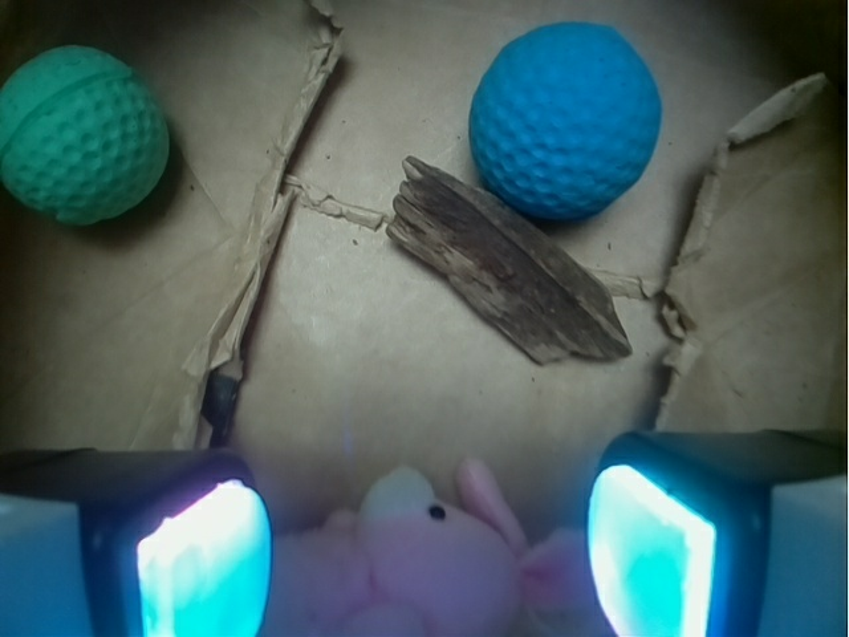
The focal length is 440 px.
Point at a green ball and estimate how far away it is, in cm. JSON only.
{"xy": [82, 134], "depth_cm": 8.5}
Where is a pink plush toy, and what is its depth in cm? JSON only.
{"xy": [426, 564], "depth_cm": 8.5}
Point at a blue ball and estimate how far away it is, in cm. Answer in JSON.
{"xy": [567, 120], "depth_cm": 7.9}
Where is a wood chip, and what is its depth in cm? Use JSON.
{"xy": [507, 264], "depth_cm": 10.1}
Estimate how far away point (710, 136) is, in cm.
11.1
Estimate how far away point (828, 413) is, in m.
0.11
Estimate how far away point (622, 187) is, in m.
0.09
